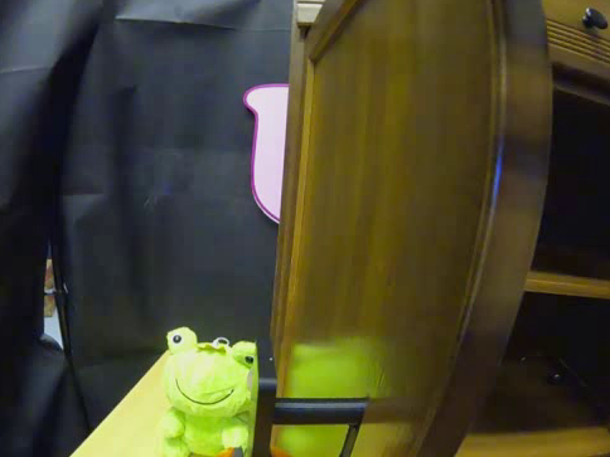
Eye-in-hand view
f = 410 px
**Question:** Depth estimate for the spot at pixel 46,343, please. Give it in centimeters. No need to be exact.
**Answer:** 60

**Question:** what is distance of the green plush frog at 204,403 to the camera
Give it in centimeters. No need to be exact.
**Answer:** 44

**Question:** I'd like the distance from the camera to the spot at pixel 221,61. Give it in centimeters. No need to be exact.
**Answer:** 70

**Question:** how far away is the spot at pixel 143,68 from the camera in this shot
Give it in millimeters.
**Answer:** 656

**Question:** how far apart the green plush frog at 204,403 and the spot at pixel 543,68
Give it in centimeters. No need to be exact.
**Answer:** 49

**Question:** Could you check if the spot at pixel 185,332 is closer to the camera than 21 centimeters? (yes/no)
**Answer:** no

